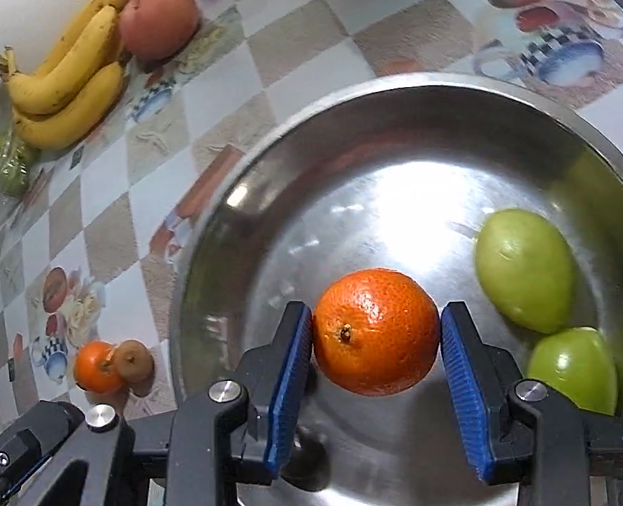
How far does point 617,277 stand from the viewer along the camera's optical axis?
13.8 cm

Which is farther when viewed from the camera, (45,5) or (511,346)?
(45,5)

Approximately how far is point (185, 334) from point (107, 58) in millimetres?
287

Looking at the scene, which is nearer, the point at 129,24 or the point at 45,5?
the point at 129,24

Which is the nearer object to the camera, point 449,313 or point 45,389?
point 449,313

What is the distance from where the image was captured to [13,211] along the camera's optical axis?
1.417ft

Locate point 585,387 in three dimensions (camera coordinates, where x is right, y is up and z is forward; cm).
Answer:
(9.3, -5.0, 11.8)

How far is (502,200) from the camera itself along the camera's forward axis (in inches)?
6.96

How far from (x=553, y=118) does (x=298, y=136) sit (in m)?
0.122

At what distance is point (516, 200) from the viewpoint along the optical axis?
173 millimetres

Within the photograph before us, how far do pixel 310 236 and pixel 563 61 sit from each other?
16.7cm

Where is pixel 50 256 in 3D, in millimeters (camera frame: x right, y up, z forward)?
(-254, -10, 349)

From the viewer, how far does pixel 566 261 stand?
0.133 metres

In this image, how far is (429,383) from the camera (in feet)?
0.583

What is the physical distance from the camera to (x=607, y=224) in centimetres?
14.0

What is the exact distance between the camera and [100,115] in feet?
1.162

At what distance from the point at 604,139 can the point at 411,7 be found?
15.6cm

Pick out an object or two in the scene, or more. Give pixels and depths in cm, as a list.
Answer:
- bowl [265, 160]: 21.0 cm
- dark plum [306, 453]: 18.1 cm
